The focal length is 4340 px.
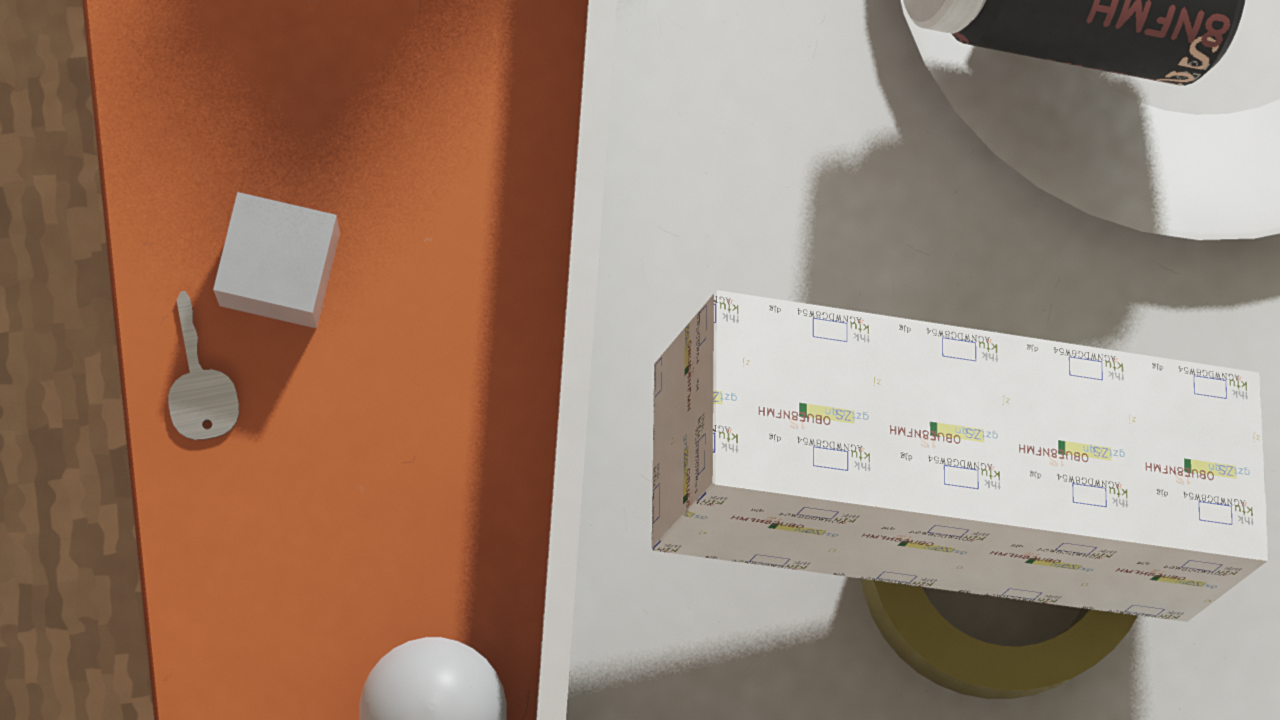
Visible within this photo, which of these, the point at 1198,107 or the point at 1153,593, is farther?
the point at 1198,107

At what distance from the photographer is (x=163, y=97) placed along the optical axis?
5.667ft

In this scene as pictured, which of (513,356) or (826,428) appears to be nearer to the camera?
(826,428)

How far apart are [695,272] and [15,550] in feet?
2.353

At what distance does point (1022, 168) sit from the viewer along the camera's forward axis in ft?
5.605

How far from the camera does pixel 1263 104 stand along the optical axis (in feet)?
5.691

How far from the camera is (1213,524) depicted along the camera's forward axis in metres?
1.587

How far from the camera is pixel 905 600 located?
1656 millimetres

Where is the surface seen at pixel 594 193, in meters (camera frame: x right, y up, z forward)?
(-0.017, 0.063, 1.651)

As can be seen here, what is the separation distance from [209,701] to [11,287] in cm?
70.0

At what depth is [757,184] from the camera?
5.666 feet

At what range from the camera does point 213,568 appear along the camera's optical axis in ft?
5.578

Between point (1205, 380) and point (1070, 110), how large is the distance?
163 mm

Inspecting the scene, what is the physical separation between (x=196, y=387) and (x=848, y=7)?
0.988 feet

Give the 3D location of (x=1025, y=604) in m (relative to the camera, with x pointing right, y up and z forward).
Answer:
(0.152, -0.096, 1.706)

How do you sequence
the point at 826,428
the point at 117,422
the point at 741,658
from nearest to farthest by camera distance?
the point at 826,428 < the point at 741,658 < the point at 117,422

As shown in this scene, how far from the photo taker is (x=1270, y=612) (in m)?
1.708
